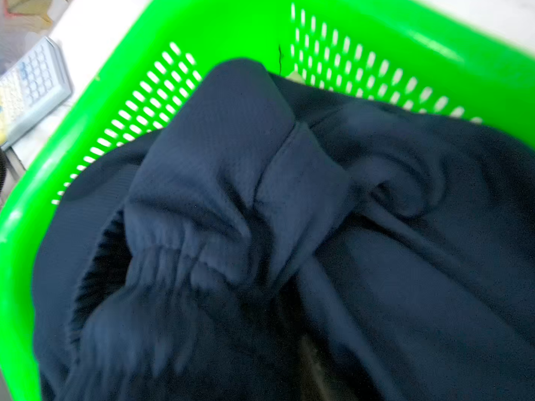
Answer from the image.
In the image, the basket @ (478, 68) is, relative to the calculator @ (23, 91), on the right.
toward the basket @ (478, 68), the camera-relative depth direction for the calculator @ (23, 91): closer
